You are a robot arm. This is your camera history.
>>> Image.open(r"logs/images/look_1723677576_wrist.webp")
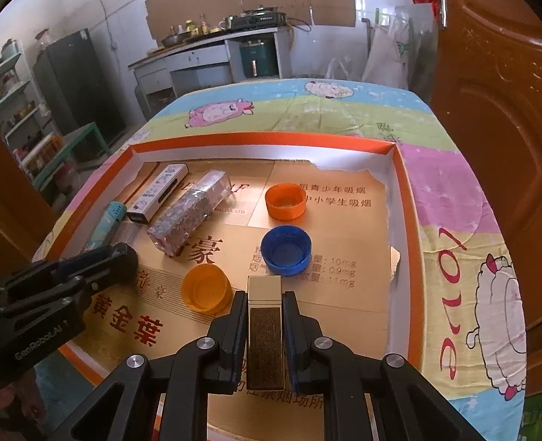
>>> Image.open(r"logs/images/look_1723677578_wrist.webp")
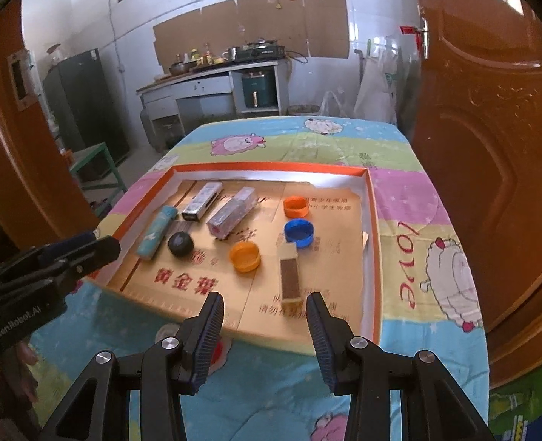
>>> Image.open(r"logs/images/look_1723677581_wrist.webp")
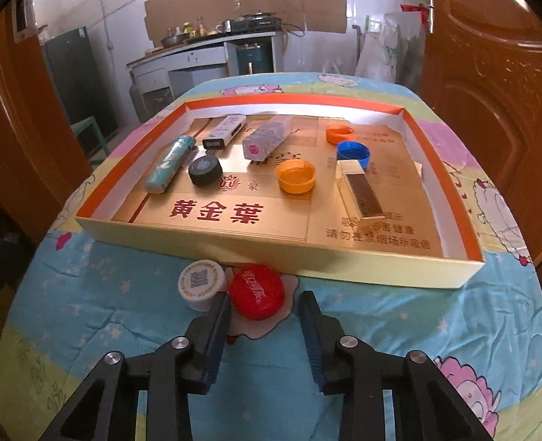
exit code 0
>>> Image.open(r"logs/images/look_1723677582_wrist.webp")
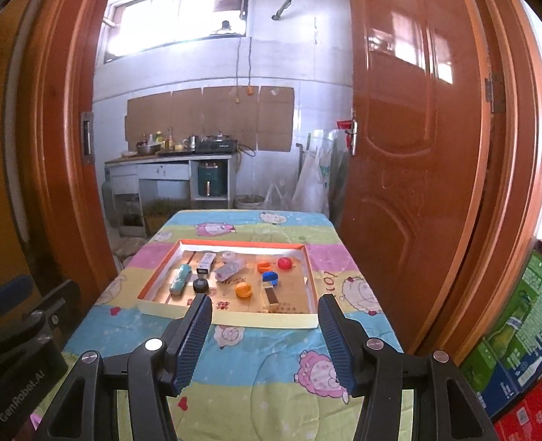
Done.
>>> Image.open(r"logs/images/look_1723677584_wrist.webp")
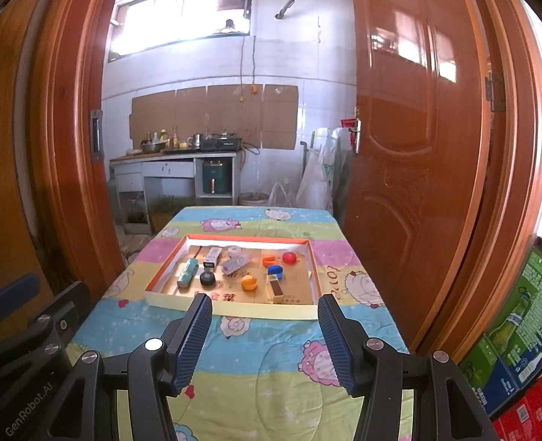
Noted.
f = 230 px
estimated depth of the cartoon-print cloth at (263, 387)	9 in
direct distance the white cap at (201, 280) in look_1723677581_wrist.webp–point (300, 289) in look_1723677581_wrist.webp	2 in
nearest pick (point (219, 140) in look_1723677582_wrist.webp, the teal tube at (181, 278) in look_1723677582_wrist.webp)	The teal tube at (181, 278) in look_1723677582_wrist.webp
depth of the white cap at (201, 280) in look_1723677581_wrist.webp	5 in
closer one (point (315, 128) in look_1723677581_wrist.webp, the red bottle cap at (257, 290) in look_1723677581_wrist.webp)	The red bottle cap at (257, 290) in look_1723677581_wrist.webp
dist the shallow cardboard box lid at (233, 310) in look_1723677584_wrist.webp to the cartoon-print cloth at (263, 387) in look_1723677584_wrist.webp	5 in
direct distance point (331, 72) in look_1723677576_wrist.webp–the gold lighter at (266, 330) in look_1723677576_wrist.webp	47 in
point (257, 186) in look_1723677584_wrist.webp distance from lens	93 in
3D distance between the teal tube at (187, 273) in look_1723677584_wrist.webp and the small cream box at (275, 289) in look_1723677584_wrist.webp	7 in
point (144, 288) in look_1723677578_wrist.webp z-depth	9 in
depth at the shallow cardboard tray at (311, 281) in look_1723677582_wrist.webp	16 in
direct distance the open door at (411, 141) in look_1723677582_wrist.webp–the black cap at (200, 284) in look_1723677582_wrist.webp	29 in
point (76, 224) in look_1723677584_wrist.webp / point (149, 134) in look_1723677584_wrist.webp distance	90 in
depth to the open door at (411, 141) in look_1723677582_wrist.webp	25 in
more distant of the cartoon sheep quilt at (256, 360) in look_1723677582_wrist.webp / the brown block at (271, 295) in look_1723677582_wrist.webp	The brown block
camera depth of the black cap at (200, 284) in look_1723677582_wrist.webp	16 in
